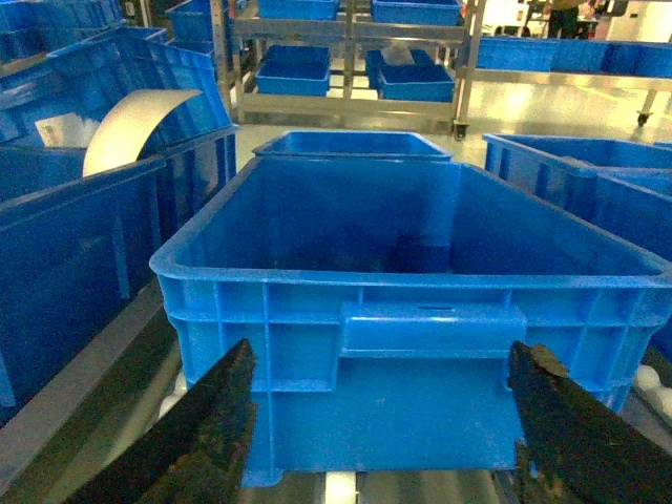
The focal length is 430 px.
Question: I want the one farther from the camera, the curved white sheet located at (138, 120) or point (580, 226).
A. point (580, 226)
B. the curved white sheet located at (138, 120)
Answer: B

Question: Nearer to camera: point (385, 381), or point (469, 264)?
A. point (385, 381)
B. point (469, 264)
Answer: A

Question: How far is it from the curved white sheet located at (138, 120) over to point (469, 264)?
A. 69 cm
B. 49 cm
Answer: B

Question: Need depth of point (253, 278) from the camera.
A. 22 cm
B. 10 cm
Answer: A

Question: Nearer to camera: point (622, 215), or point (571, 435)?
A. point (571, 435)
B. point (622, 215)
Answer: A

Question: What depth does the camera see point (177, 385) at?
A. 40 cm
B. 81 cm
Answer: A

